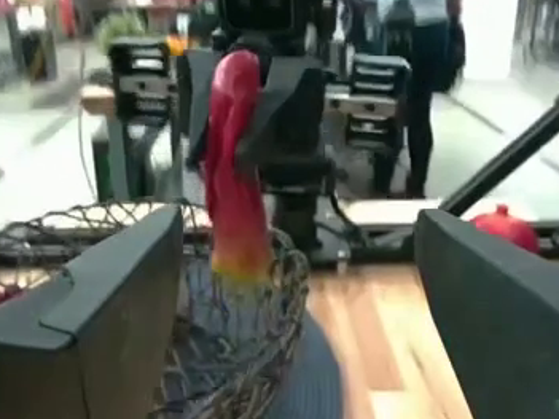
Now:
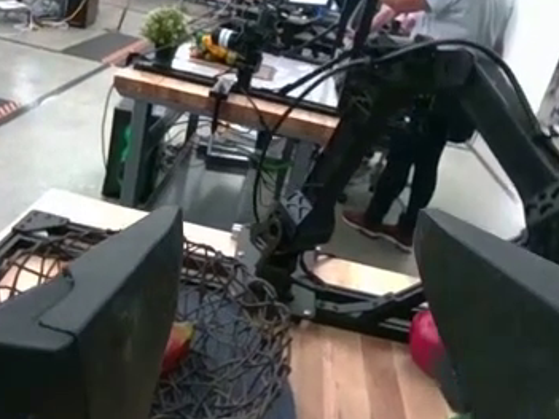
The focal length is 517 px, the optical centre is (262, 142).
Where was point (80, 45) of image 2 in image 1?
[46, 98]
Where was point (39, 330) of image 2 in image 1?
on the gripper
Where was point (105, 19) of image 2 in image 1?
[66, 68]
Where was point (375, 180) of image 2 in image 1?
[371, 153]
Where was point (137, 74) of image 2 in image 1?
[103, 90]
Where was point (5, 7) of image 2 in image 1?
out of view
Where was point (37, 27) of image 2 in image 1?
out of view
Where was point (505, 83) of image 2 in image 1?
moved
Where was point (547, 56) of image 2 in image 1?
[505, 3]
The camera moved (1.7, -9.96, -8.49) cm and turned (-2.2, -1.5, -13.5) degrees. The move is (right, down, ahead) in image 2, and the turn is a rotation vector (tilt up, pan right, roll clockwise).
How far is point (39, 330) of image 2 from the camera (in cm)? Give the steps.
Match in image 1: it moves with the camera, so can't triangulate
Depth ≈ 5.8 cm
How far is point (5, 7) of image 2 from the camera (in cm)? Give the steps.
Match in image 1: out of view, so can't triangulate
Depth ≈ 507.8 cm
